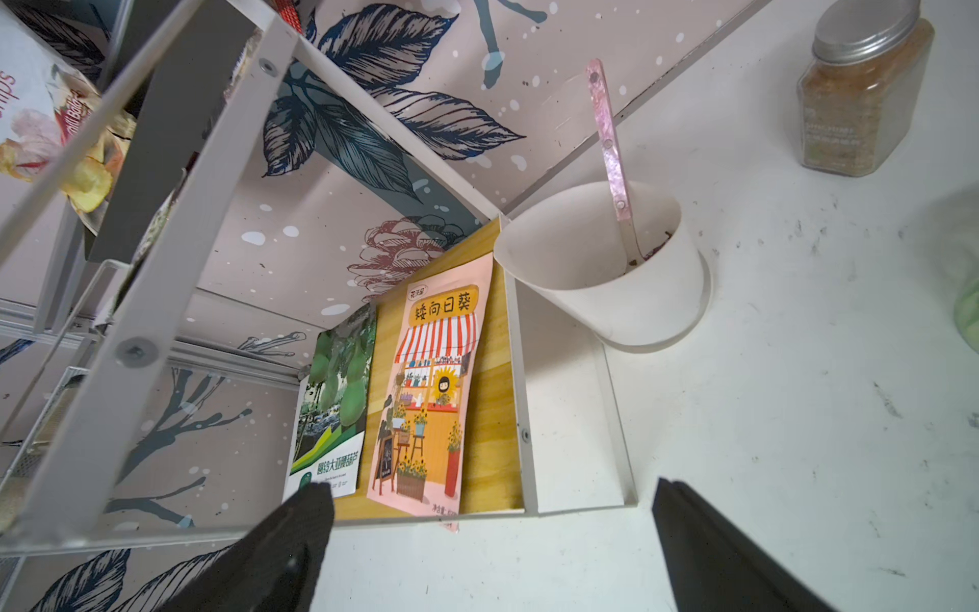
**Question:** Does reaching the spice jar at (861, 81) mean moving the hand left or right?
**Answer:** Looks like right.

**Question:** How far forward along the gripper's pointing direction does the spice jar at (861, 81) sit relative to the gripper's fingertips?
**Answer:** Around 18.7 cm to go.

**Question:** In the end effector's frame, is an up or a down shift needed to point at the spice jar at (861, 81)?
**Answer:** The gripper should go up.

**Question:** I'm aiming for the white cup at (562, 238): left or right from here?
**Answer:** It's right for the white cup at (562, 238).

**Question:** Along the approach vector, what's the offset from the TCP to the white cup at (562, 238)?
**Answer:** Estimated 23.4 cm.

